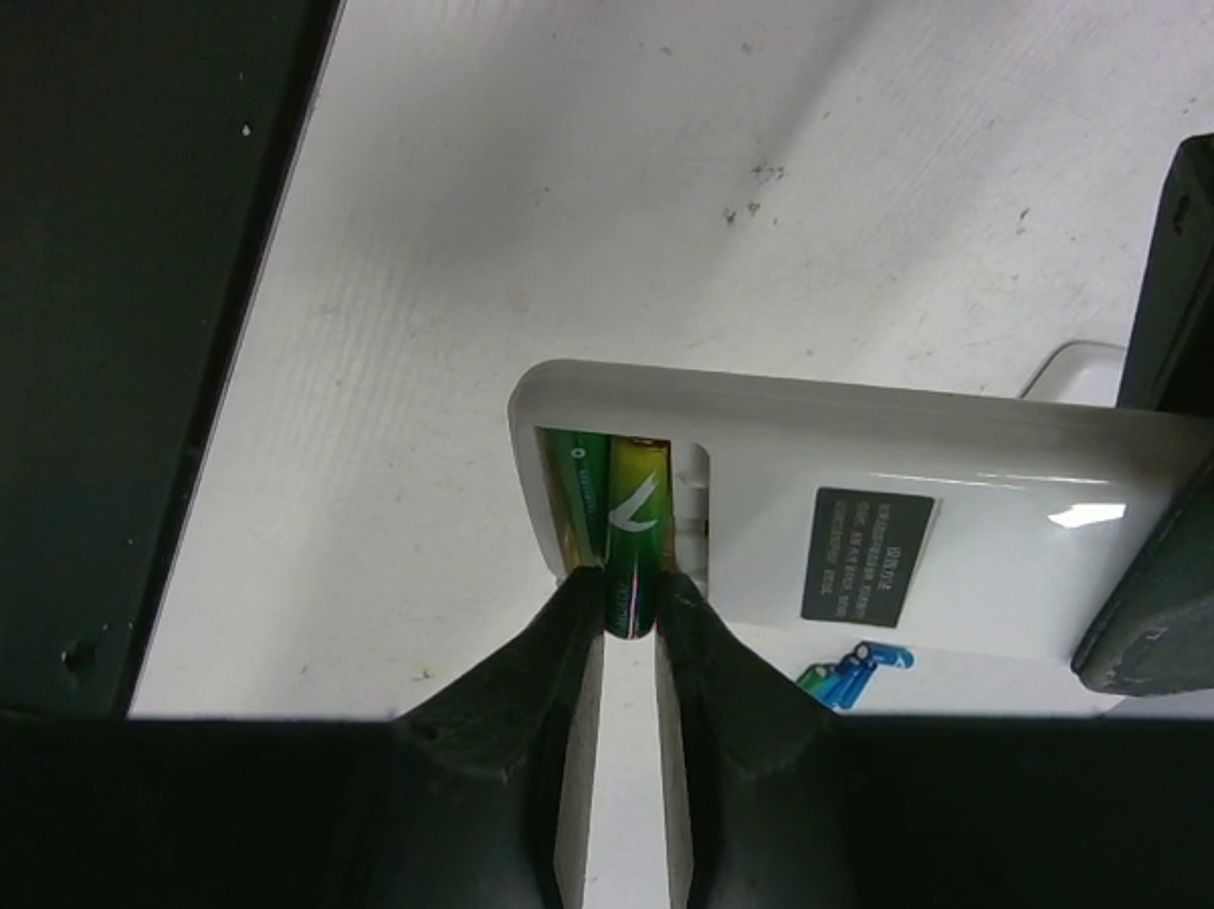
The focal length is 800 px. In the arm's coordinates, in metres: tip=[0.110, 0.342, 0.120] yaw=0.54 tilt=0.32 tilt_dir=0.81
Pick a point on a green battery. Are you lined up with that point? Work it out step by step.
Green battery: at (639, 520)
Spot straight below the gripper: (508, 278)
Gap right in the picture ≈ 0.001 m
Gap up in the picture ≈ 0.024 m, ignoring height (the point only appears below the landing spot because of the viewpoint)
Picture right, in the arm's axes = (cos(yaw), sin(yaw)) = (cos(0.54), sin(0.54)) = (0.858, 0.514)
Picture up, in the arm's axes = (-sin(yaw), cos(yaw)) = (-0.514, 0.858)
Move = gap right * picture right + gap up * picture up = 0.001 * (0.858, 0.514) + 0.024 * (-0.514, 0.858) = (-0.011, 0.021) m
New position = tip + move = (0.110, 0.342) + (-0.011, 0.021) = (0.099, 0.363) m
Length of the move = sqrt((-0.011)^2 + 0.021^2) = 0.024 m
Lined up (within 0.02 m)? 0.024 >= 0.02, so no
